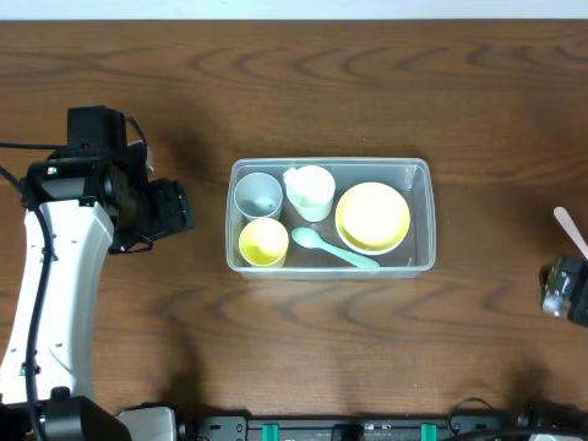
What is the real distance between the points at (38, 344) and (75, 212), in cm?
12.1
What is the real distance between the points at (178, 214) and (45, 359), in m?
0.295
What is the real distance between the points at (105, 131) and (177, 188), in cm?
14.3
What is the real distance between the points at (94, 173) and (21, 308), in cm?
13.7
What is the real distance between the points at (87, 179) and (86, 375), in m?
0.175
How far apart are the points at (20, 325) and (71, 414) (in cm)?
9.1
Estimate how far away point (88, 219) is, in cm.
48.7
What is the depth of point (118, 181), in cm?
54.4
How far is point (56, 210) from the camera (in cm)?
49.0
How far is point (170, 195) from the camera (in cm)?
68.9
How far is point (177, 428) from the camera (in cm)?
69.3
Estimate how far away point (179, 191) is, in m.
0.716
